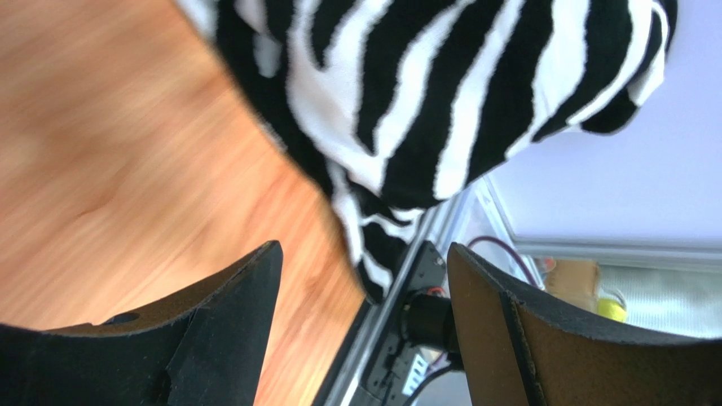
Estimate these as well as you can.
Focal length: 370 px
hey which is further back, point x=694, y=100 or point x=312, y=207 Point x=694, y=100, it's more distant.
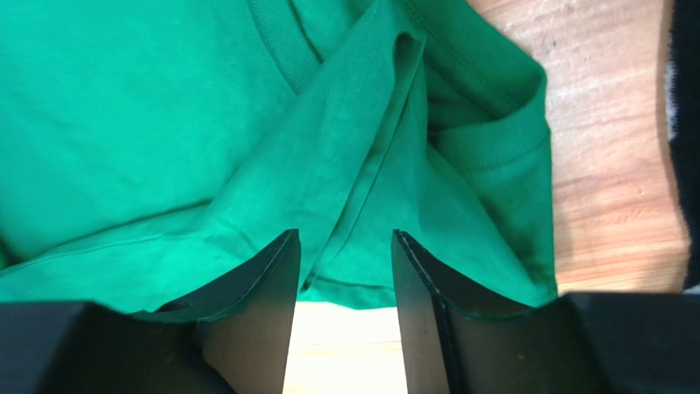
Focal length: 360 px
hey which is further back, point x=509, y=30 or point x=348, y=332 Point x=348, y=332, it's more distant.
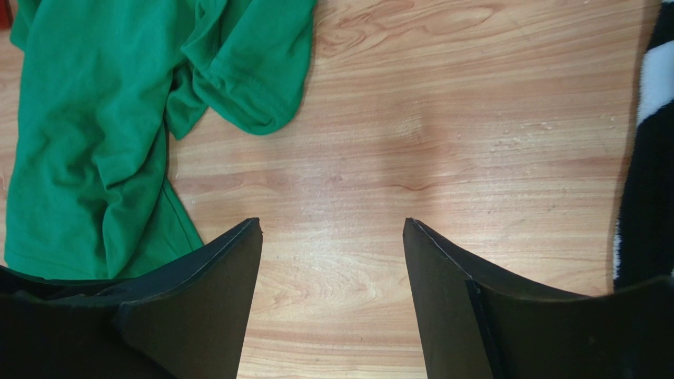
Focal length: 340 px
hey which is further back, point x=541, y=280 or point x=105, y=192 Point x=105, y=192, it's more distant.
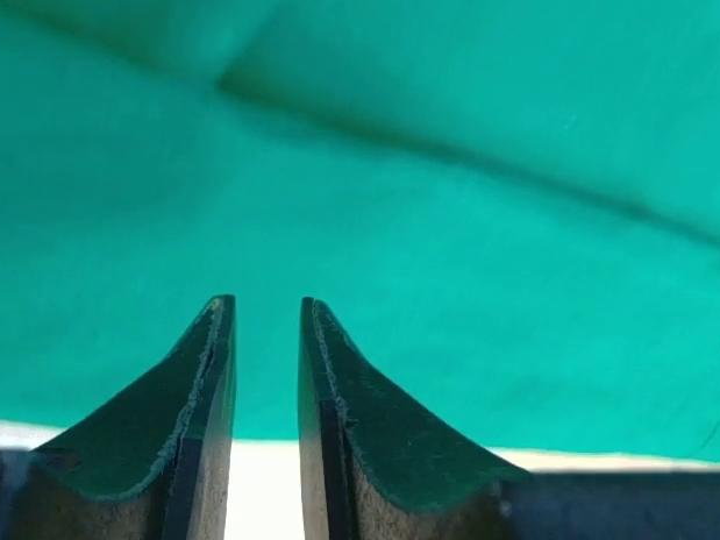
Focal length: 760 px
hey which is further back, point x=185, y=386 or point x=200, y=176 Point x=200, y=176, it's more distant.
